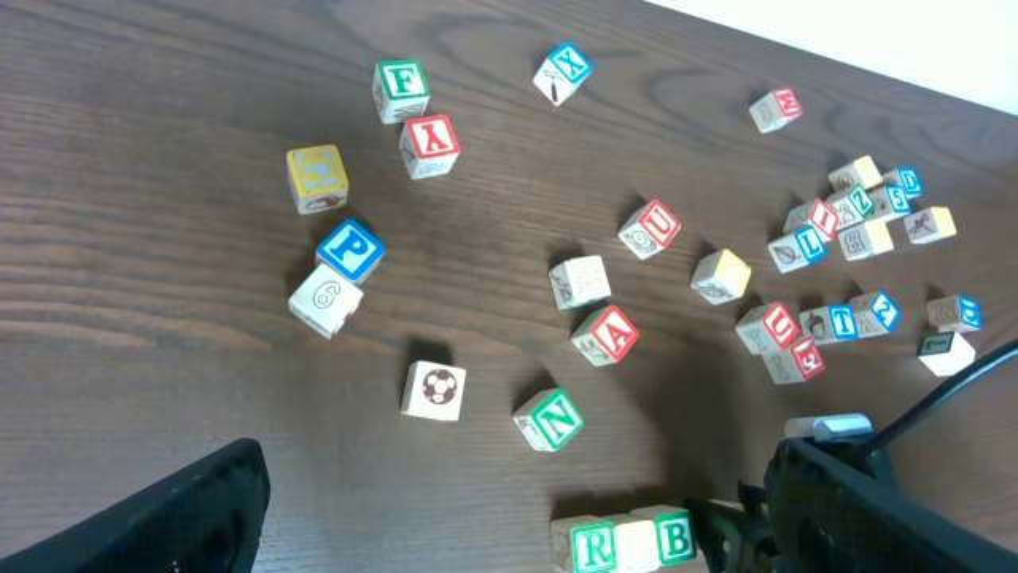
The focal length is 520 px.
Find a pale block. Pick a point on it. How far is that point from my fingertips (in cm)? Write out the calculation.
Where the fingertips would meet: pixel (507, 470), depth ≈ 9.5 cm
Pale block: pixel (436, 381), depth ≈ 30.5 cm
Forward = object depth − fingertip depth = 30.5 − 9.5 = 21.0 cm
Right of the fingertips ≈ -4.4 cm
Down from the fingertips ≈ 2.2 cm
Distance = √(forward² + right² + down²) = √(21.0² + (-4.4)² + 2.2²) = 21.6 cm
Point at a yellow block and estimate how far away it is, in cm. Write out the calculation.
Position in the image: (315, 169)
Opposite edges: (292, 175), (342, 167)
Span in pixels = √((342 − 292)² + (175 − 167)²) = 51 px
Actual span ≈ 2.9 cm
Distance = focal length × actual span ÷ span in pixels = 520 × 2.9 ÷ 51 = 29.6 cm
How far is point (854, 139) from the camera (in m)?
0.572
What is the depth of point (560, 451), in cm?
35.3
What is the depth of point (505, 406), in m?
0.347
